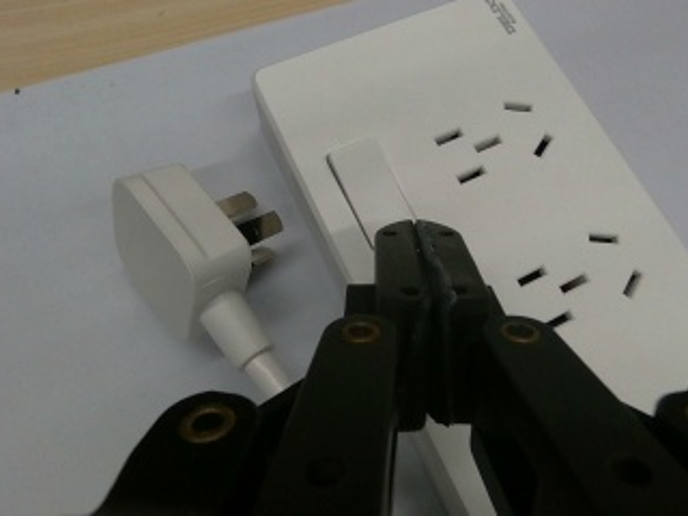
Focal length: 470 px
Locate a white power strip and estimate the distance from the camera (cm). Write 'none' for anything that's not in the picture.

<527, 203>, 12 cm

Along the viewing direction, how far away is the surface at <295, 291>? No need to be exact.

In this image, the depth of the surface at <295, 291> is roughly 14 cm.

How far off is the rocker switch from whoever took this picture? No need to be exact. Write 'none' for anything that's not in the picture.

Seen from the camera, the rocker switch lies at a depth of 12 cm.

